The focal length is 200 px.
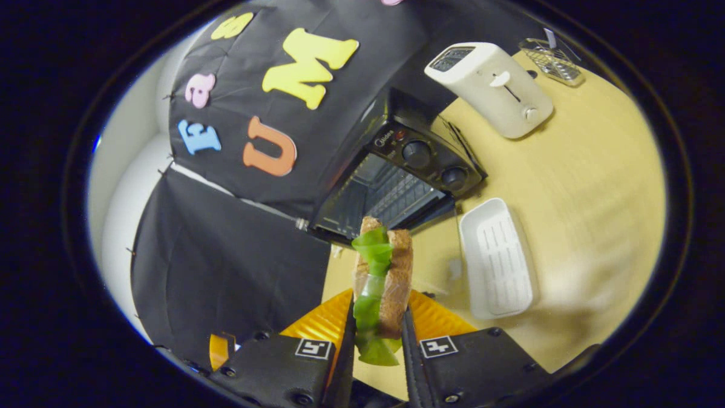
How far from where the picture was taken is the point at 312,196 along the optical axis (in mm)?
998

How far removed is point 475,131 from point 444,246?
0.274 meters

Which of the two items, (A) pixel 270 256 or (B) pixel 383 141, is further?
(A) pixel 270 256

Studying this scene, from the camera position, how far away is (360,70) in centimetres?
48.1

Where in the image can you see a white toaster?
(491,89)

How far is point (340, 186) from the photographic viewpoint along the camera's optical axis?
0.925ft

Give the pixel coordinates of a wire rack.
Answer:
(552, 59)

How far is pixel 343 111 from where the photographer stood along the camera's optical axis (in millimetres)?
620

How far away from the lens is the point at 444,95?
0.493 meters

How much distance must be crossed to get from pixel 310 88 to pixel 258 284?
1.245 metres

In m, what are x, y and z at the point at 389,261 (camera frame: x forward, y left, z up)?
(0.101, -0.015, -0.036)

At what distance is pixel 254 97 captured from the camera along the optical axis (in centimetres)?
59.0

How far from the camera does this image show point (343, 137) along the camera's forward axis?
71.1 centimetres

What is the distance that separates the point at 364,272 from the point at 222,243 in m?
1.315

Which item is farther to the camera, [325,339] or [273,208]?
[273,208]

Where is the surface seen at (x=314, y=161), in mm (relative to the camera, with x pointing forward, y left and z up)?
(826, 212, 213)

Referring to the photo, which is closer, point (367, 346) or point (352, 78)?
point (367, 346)

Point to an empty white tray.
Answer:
(495, 258)

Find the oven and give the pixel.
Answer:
[398,171]

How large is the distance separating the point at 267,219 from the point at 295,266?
37.9cm

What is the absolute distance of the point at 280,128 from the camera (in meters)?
0.708
